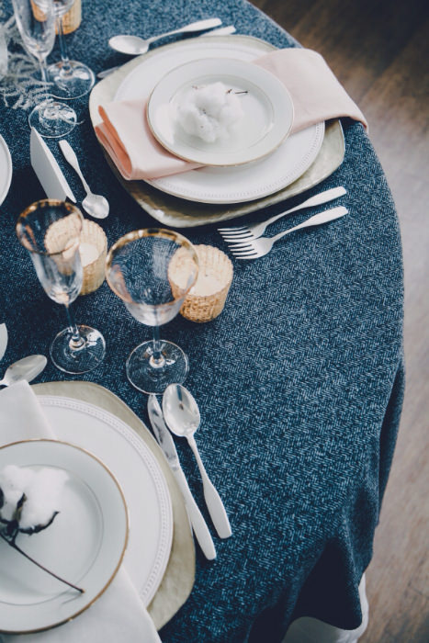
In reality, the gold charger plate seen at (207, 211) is 28.5 cm wide.
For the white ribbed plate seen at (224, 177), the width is 22.5 cm.
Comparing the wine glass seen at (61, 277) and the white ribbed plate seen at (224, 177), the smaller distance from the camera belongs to the wine glass.
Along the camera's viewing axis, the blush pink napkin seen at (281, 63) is 122.6 cm out.
